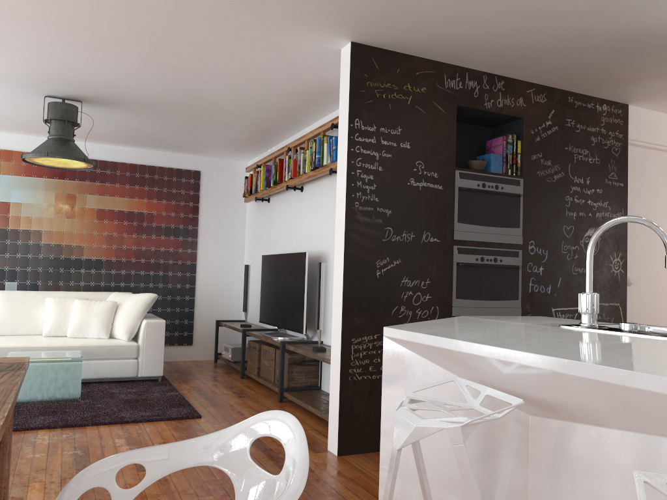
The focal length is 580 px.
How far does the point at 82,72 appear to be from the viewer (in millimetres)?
4262

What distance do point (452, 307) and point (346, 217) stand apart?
0.95 m

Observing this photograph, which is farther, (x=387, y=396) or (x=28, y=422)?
(x=28, y=422)

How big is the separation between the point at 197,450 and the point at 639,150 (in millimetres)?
4537

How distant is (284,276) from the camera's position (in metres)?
5.39

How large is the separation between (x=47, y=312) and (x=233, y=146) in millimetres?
2584

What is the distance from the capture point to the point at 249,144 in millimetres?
6425

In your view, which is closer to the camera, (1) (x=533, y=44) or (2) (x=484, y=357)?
(2) (x=484, y=357)

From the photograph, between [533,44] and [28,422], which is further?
[28,422]

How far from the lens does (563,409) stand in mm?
1500

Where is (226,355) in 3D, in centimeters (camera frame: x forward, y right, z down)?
(645, -120, 117)

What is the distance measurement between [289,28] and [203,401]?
119 inches

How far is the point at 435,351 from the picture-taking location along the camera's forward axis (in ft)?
6.30

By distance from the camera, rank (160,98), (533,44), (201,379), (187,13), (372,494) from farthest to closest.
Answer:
(201,379)
(160,98)
(533,44)
(187,13)
(372,494)

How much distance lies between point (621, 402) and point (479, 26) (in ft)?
8.39

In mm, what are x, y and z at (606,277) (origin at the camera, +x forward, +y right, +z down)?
(4410, 2086, 211)

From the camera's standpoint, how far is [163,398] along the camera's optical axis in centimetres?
476

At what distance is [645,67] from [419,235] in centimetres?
187

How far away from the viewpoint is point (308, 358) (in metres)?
5.00

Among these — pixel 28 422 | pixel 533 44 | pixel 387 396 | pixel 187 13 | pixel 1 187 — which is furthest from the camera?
pixel 1 187

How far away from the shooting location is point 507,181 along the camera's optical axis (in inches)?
158

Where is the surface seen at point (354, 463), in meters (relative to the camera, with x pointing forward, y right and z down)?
(3.30, 0.12, 1.22)

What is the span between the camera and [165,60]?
13.0 feet
